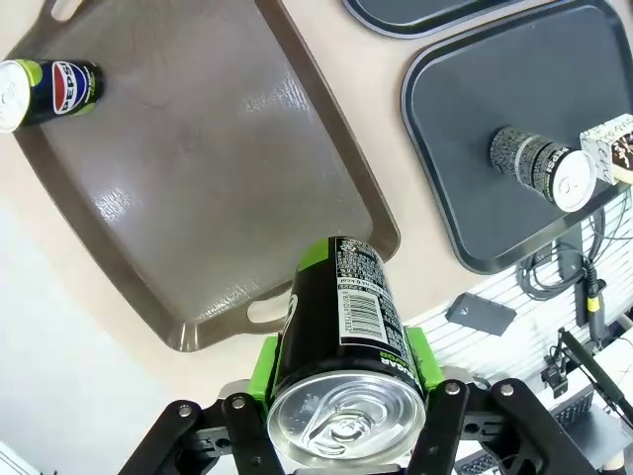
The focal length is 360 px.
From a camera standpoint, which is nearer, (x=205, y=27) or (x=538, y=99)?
(x=205, y=27)

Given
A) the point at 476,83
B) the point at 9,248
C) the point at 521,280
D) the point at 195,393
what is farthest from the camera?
the point at 521,280

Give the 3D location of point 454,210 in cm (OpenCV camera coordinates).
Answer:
(14.6, -3.4, 36.0)

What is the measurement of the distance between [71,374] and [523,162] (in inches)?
26.26

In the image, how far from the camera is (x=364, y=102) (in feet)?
1.009

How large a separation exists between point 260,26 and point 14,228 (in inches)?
14.47

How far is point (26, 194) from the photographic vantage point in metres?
0.311

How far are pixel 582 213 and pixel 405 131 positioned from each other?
27.0cm

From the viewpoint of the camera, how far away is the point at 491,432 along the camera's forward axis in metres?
0.093

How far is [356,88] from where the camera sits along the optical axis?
0.301 meters

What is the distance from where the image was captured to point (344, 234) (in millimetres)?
361

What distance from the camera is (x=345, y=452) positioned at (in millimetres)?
106

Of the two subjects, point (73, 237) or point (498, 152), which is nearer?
point (498, 152)

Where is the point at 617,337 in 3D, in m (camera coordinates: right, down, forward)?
(0.809, 0.257, 0.693)

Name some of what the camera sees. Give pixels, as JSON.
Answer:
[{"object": "raised can", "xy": [344, 317]}]

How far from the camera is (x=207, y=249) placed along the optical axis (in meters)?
0.356

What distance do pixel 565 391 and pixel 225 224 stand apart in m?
0.899

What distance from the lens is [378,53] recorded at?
0.288m
